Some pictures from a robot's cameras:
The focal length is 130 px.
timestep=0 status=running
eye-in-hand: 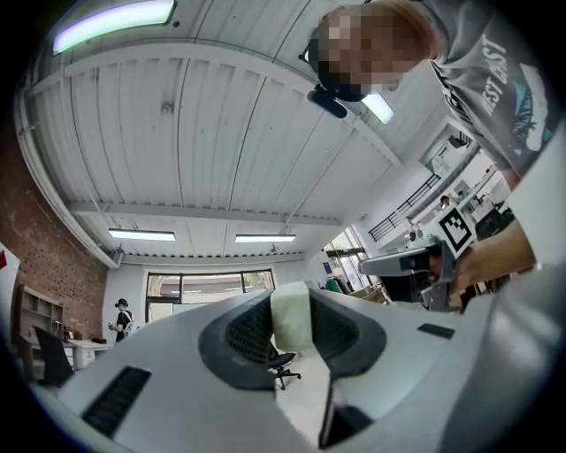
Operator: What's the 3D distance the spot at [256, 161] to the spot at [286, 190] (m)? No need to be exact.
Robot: 0.7 metres
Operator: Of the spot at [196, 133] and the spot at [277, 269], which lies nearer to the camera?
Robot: the spot at [196, 133]
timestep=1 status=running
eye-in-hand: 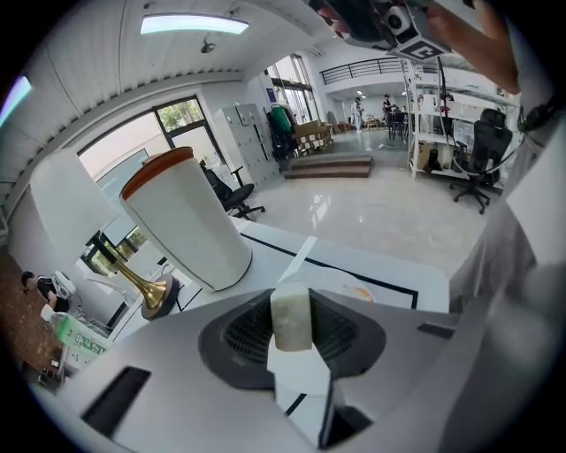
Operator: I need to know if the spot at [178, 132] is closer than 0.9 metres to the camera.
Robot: no
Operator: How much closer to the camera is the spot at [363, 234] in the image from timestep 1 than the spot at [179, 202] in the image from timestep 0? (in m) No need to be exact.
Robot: 0.4 metres
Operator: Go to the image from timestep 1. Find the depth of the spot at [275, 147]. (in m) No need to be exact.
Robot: 3.1 metres
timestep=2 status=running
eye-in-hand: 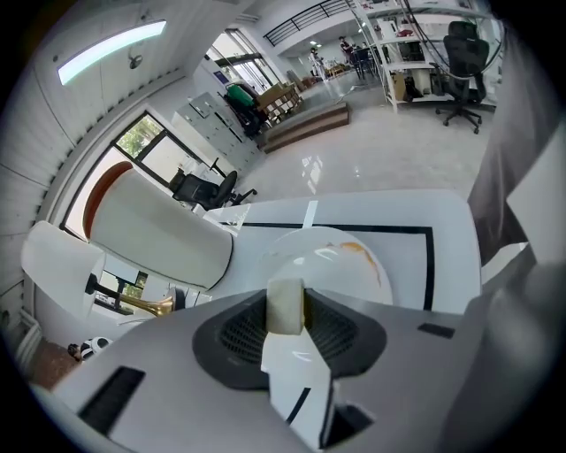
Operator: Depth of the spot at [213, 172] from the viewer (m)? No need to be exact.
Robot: 2.2 metres
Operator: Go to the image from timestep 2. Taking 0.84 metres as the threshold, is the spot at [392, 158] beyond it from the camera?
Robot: yes
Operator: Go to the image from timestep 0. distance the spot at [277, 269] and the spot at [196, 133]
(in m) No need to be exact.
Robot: 3.9 metres
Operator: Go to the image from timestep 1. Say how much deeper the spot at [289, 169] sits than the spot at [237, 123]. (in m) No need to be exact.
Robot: 1.0 metres
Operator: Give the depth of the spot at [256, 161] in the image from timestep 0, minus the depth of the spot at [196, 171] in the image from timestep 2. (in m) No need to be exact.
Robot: -0.4 metres
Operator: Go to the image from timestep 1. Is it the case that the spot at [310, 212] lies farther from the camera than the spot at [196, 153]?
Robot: no
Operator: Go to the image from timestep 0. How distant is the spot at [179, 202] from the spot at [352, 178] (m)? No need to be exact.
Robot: 3.0 metres
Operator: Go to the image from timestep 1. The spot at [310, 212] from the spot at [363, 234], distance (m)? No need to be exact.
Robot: 0.7 metres
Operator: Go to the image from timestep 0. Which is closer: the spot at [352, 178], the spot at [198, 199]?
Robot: the spot at [198, 199]
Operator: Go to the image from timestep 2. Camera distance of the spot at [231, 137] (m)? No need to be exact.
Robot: 2.5 metres
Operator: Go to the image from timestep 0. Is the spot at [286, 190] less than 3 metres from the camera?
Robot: yes
